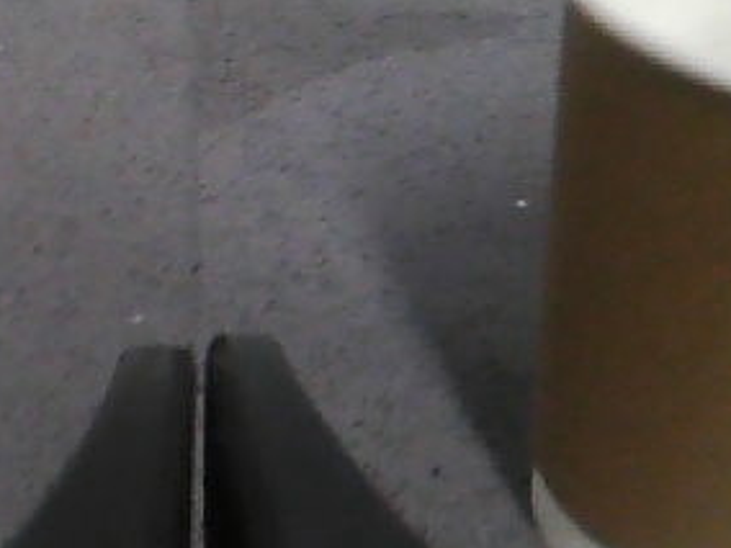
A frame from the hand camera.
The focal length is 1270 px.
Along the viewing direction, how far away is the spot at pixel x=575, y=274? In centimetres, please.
23.4 cm
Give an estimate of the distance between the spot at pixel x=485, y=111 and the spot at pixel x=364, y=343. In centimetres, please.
11.8 cm
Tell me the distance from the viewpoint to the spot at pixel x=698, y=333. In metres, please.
0.216 m
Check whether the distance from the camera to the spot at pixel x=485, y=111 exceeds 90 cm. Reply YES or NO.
NO
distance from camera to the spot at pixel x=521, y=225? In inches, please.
14.2 in
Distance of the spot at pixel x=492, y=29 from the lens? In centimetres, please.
44.7 cm
